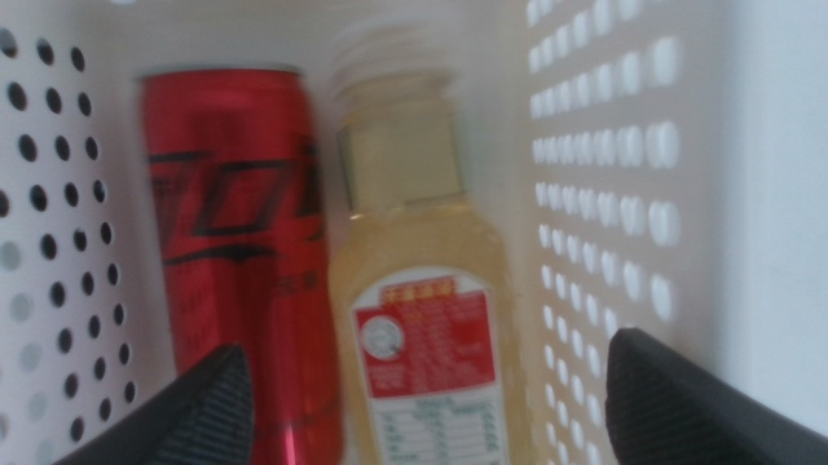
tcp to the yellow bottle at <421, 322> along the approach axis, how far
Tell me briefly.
About 2 inches, forward only.
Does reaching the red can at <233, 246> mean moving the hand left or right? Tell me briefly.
Confirmed: left.
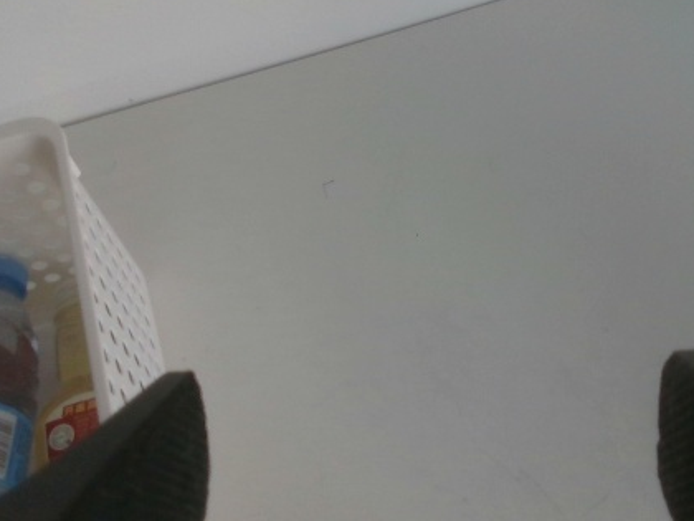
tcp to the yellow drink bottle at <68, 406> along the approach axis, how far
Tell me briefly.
About 9 inches, forward only.
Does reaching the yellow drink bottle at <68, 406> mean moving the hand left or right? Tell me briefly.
Confirmed: left.
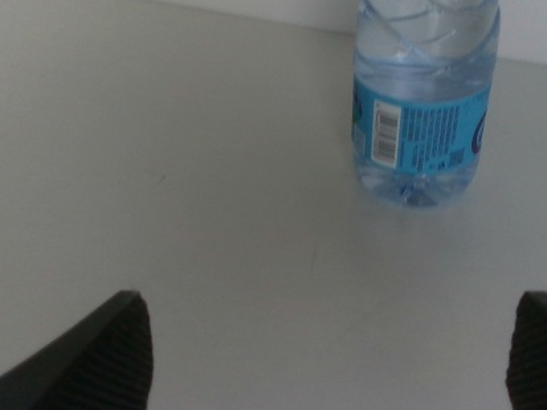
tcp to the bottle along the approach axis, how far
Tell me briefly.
About 7 inches, forward only.
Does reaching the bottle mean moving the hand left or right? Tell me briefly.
Confirmed: right.
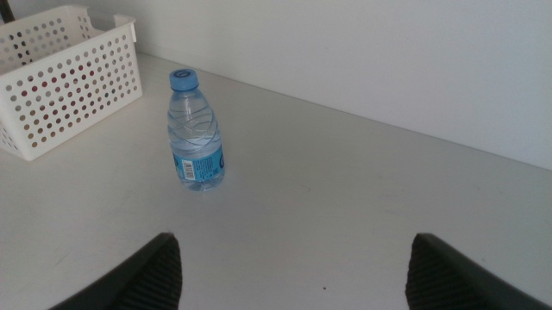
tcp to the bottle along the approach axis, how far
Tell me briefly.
About 14 inches, forward only.
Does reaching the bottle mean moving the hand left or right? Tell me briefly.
Confirmed: left.
